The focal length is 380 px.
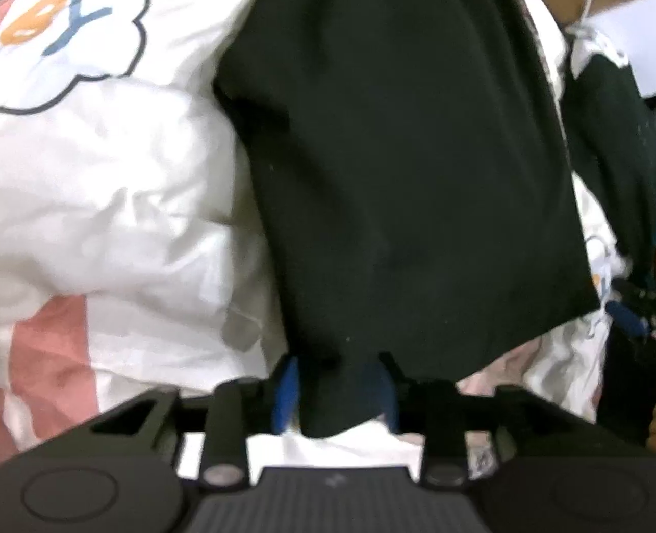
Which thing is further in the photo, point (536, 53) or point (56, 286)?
point (536, 53)

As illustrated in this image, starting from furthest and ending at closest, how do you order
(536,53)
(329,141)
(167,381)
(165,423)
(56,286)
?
(536,53) > (329,141) > (167,381) > (56,286) > (165,423)

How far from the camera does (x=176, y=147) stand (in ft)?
0.542

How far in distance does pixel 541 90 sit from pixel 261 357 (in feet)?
1.133

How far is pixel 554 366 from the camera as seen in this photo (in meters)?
0.340

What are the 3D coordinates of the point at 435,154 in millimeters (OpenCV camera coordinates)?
(67, -70, 223)

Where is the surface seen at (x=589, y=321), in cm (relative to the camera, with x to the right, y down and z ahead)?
(31.7, 6.5, 37.6)

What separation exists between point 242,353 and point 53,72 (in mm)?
172

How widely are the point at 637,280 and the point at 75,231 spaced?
698 millimetres

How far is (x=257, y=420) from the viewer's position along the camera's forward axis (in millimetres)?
96

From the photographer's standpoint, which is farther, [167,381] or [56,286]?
[167,381]

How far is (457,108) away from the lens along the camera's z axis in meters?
0.236

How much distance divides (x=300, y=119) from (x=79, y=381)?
0.161 meters

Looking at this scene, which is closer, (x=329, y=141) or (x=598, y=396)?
(x=329, y=141)

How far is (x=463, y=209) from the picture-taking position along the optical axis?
23.1cm

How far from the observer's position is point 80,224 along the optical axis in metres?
0.134

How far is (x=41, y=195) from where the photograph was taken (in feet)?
0.420

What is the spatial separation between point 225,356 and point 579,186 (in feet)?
1.307

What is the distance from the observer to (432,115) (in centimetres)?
22.5

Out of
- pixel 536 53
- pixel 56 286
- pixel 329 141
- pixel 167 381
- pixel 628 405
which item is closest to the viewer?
pixel 56 286

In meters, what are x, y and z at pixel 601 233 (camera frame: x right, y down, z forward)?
(0.317, -0.040, 0.355)

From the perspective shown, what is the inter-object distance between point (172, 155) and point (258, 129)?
0.143 ft

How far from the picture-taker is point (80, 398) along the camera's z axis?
0.433ft
